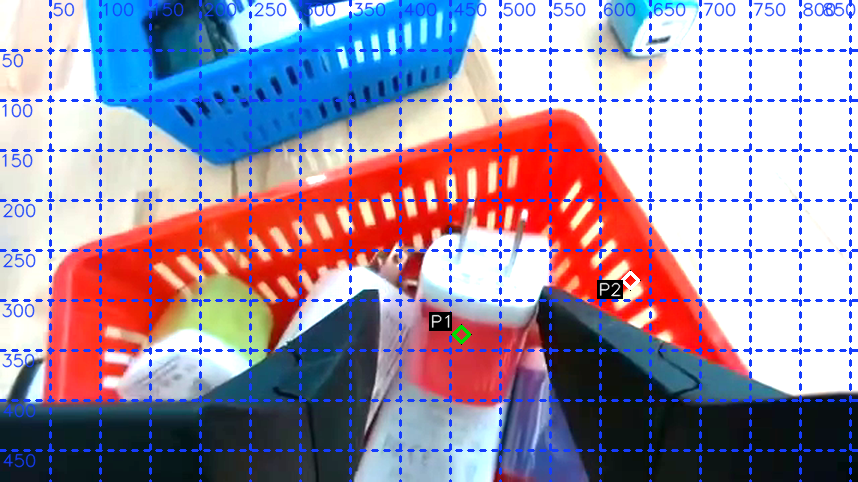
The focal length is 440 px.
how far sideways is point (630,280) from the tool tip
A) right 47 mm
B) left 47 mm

A

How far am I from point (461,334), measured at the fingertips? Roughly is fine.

7 mm.

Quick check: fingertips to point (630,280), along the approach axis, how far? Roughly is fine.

15 mm.

